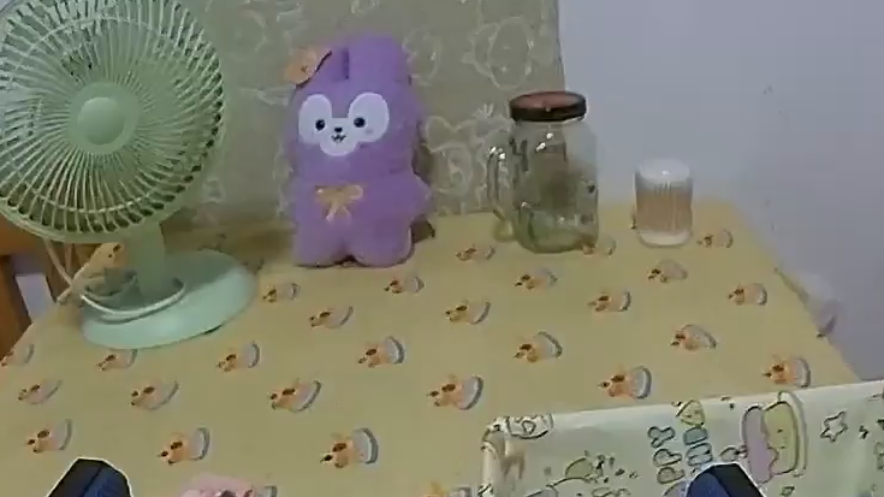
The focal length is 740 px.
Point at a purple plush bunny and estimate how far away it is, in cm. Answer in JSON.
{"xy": [361, 196], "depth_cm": 69.7}
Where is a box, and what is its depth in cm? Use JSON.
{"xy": [848, 462], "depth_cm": 30.0}
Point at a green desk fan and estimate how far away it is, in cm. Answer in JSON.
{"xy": [94, 82], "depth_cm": 50.2}
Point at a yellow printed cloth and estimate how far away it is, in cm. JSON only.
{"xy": [348, 397], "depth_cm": 52.2}
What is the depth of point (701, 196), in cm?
79.3
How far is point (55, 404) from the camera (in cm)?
54.9
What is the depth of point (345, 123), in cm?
70.0
